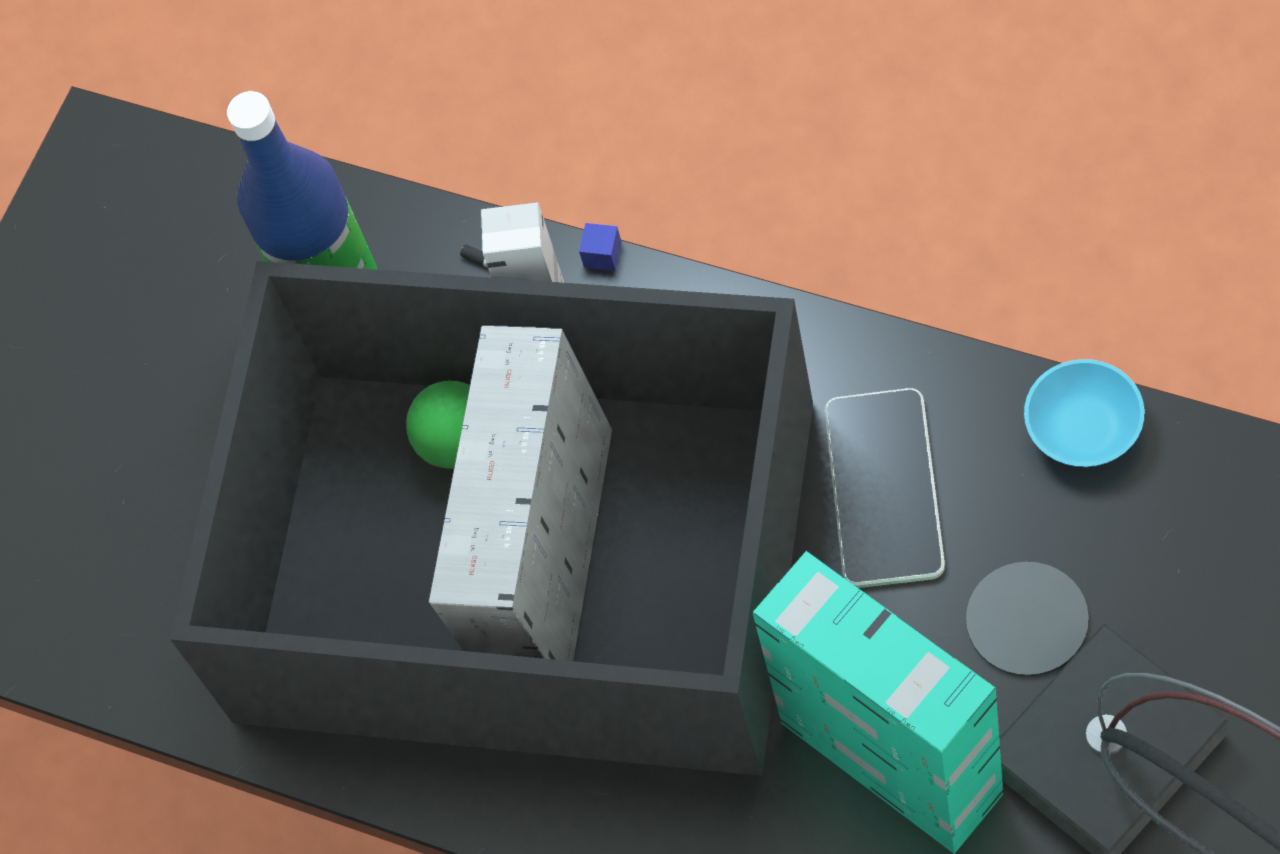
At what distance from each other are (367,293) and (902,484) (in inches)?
16.62

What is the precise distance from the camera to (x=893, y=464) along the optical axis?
87.15 inches

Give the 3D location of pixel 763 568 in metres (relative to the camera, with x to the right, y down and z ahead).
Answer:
(0.086, 0.098, 2.054)

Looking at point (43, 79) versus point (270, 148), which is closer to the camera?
point (270, 148)

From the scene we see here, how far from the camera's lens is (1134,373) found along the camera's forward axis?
120.22 inches

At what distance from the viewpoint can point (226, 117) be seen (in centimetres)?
334.1

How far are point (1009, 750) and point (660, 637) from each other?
0.276m

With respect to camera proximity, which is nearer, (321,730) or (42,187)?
(321,730)

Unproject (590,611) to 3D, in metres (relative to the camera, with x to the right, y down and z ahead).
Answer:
(-0.037, 0.137, 2.200)

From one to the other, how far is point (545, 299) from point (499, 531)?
0.614ft

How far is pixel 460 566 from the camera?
6.715 feet

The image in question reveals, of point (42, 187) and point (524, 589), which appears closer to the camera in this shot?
point (524, 589)

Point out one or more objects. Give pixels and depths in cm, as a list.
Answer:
- ball (438,422): 221.4 cm
- block (600,246): 230.8 cm

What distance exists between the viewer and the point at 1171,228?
122.86 inches

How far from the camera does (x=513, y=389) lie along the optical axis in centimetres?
210.0

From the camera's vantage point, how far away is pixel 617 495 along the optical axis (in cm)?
223.9

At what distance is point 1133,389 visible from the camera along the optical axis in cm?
219.4

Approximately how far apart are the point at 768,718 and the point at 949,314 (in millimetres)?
1052
